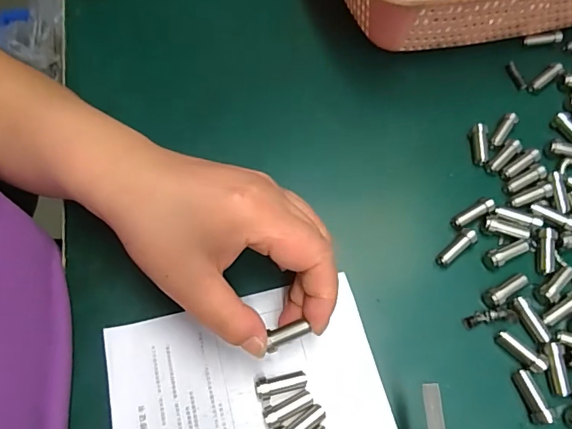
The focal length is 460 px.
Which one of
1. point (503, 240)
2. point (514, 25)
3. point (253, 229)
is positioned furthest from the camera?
point (514, 25)

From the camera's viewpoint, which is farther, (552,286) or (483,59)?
(483,59)

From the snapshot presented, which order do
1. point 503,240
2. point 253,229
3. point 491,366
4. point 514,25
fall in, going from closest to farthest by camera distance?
point 253,229 < point 491,366 < point 503,240 < point 514,25

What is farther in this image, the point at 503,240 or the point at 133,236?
the point at 503,240

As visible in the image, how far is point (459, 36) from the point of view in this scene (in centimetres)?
32.8

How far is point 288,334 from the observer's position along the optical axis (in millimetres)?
224

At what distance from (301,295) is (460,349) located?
98mm

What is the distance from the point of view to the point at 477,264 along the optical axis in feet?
0.90

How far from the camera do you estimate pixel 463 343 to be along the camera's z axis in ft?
0.84

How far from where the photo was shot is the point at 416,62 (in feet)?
1.11

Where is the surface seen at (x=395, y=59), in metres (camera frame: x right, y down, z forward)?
(0.080, -0.114, 0.340)

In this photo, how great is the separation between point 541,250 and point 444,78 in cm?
13.8

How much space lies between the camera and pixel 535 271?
273 mm

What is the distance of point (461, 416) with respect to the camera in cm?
24.1

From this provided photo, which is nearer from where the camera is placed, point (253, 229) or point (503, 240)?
point (253, 229)

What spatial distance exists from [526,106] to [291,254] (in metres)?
0.23

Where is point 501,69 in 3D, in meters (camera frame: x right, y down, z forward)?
(0.156, -0.105, 0.337)

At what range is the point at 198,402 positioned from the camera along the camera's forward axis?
0.777 ft

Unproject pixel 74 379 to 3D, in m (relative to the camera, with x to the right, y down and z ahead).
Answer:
(-0.113, 0.088, 0.240)

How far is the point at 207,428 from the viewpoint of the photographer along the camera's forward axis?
0.758 ft

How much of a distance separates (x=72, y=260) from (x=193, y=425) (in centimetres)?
11.9

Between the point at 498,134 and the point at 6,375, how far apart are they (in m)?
0.31

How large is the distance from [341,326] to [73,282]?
0.16m
